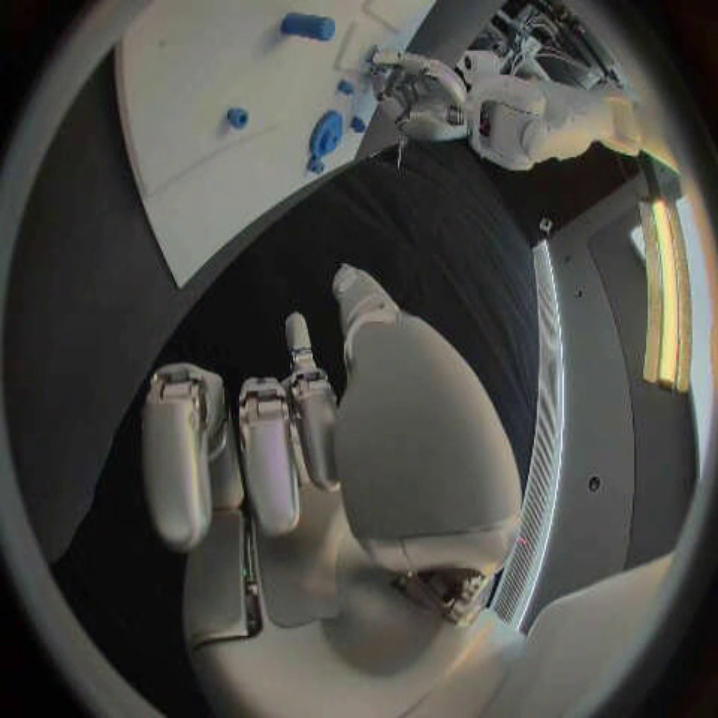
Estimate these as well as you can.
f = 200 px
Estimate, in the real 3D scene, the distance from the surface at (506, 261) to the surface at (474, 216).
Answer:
43.5 cm
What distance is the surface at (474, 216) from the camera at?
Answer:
125.9 cm
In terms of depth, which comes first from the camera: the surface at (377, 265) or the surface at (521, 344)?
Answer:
the surface at (377, 265)
